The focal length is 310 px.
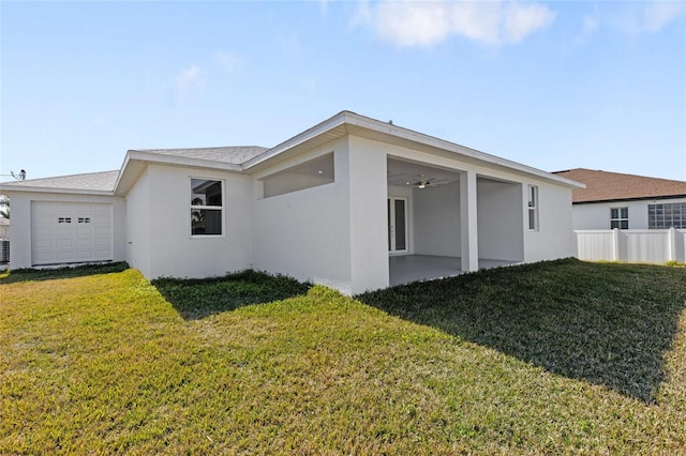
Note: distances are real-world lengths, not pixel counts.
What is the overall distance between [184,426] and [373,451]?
1412mm

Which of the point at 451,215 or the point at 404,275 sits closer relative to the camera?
the point at 404,275

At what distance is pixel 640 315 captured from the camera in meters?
5.14

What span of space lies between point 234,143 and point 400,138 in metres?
11.5

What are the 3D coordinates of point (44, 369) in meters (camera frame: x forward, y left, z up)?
(3.26, 3.10, -1.48)

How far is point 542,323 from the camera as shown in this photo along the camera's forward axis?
4.63 metres

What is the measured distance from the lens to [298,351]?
3.65 metres

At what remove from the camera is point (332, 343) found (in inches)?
153

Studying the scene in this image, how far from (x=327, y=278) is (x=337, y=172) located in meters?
2.13

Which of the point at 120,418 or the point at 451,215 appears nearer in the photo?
the point at 120,418

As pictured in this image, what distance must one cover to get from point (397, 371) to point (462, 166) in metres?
6.36

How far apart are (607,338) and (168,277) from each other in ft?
28.1

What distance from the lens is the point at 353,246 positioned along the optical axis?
579 centimetres

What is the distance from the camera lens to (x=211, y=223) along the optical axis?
851 cm

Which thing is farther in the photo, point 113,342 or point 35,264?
point 35,264

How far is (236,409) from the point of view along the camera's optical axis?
256cm

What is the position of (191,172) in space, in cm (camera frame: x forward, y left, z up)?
(809, 391, 142)

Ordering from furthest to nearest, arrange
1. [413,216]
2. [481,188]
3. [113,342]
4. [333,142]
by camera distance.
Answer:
[413,216] → [481,188] → [333,142] → [113,342]

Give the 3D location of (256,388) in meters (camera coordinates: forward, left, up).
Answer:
(2.89, 0.79, -1.48)

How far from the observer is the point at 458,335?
13.5 feet

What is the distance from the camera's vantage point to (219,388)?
114 inches

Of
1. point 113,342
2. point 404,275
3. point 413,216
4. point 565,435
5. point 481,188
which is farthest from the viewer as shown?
point 413,216

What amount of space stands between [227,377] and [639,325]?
5.71 m
